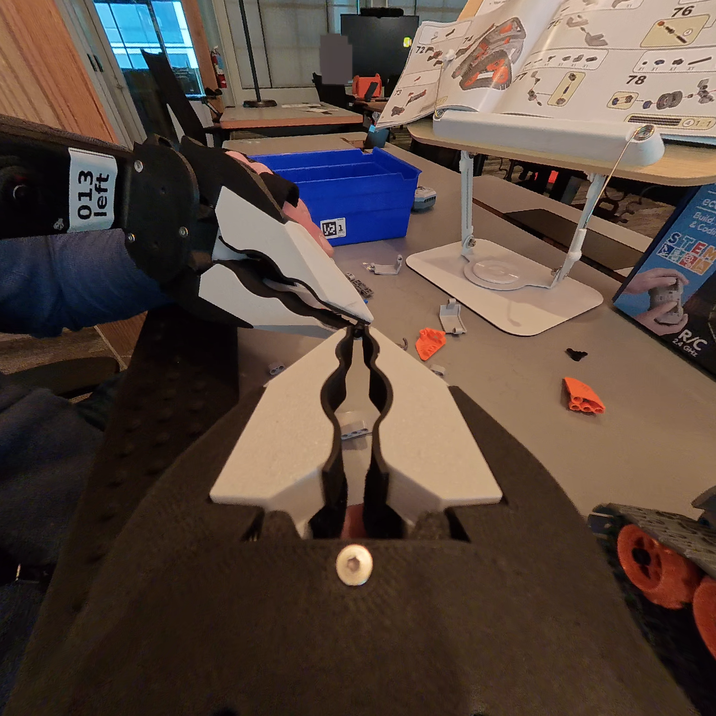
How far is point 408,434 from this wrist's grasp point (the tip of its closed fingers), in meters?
0.083

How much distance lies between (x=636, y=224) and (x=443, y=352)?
288.4 cm

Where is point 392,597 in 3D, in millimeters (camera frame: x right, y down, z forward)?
(5, 37, 46)

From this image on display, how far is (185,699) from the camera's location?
37 millimetres

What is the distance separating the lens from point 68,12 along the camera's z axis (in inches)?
130.46

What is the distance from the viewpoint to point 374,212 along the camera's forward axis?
481 mm

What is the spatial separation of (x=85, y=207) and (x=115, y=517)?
0.175 m

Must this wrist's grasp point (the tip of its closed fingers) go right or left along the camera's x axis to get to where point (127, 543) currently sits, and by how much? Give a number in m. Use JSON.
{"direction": "left", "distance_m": 0.043}

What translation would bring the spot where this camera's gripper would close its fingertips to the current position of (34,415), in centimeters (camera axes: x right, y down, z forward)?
(-25.5, 6.0, 8.4)

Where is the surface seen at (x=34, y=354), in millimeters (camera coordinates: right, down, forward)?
(-1590, -17, 1478)

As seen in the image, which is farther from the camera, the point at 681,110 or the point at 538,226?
the point at 538,226

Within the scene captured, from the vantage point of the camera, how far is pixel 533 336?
33.1 cm

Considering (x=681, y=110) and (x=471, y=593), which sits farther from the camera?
(x=681, y=110)

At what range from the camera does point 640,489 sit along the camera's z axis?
20.8 cm

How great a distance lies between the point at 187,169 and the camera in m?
0.155

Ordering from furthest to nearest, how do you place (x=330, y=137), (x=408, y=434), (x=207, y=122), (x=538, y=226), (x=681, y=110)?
(x=207, y=122)
(x=330, y=137)
(x=538, y=226)
(x=681, y=110)
(x=408, y=434)

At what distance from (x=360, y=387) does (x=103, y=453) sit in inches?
7.81

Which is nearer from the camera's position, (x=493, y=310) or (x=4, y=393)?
(x=4, y=393)

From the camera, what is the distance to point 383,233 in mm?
513

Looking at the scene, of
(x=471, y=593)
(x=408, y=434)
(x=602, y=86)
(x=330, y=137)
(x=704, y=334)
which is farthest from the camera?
(x=330, y=137)

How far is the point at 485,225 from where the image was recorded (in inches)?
22.16

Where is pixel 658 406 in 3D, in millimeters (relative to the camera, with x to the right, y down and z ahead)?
(259, 42, 259)

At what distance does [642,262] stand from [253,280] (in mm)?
405

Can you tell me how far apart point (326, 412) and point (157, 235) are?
0.163m

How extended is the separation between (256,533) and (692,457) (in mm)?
319

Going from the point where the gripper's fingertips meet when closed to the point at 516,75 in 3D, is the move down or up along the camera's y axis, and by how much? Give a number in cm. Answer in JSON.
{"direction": "up", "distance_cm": 26.7}

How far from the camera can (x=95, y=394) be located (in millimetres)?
459
